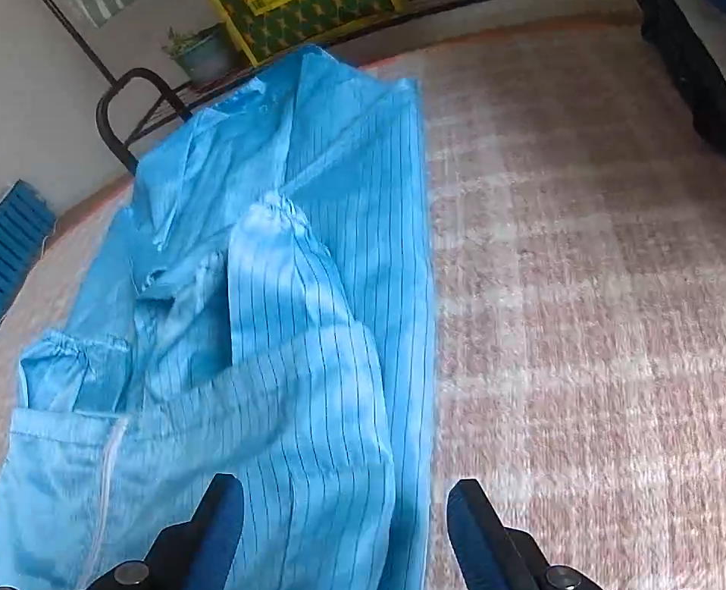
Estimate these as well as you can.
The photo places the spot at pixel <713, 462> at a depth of 118 mm.
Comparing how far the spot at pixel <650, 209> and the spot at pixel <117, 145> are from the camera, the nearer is the spot at pixel <650, 209>.
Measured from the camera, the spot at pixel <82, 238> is 551 mm away.
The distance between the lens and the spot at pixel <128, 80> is 1056 mm.
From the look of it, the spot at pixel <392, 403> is 169 mm from the camera.
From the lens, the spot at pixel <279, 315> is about 186 mm away.
